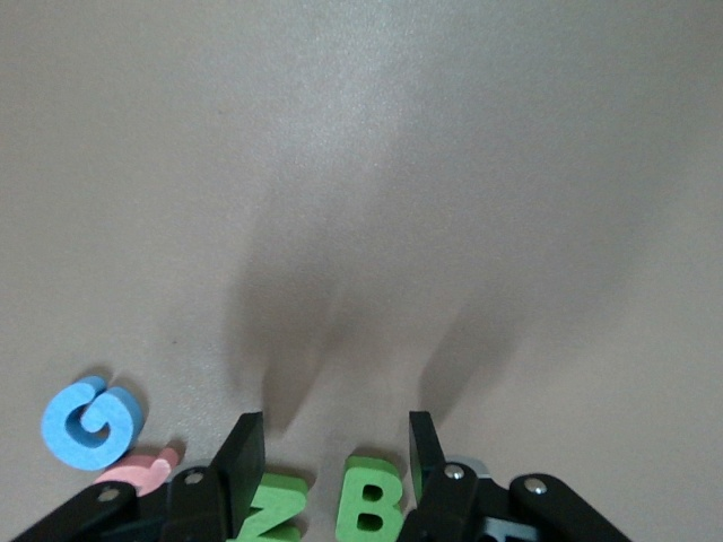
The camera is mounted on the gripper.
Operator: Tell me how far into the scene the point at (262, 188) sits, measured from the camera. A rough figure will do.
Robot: about 16 cm
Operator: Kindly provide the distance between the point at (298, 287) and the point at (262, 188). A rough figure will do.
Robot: about 4 cm
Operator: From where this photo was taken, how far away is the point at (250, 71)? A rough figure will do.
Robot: about 15 cm
